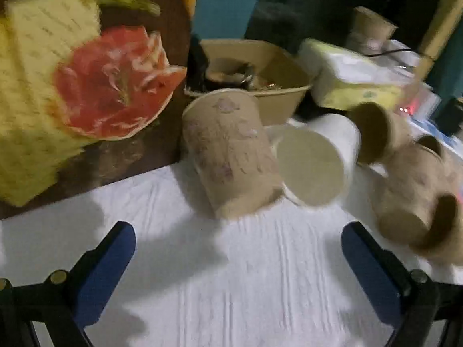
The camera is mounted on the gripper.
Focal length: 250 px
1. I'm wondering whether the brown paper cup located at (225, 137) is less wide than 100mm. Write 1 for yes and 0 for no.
1
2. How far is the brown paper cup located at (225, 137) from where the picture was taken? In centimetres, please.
19.6cm
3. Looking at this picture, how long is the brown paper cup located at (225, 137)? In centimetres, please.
10.9cm
